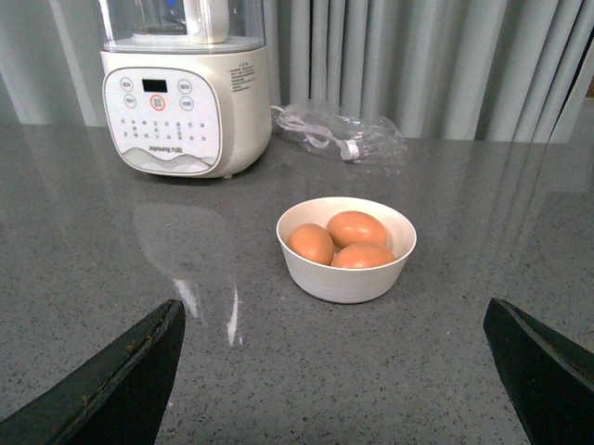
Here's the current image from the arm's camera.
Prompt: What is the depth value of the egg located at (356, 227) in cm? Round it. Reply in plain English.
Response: Measured from the camera, the egg located at (356, 227) is 33 cm away.

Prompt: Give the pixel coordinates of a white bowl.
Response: (342, 286)

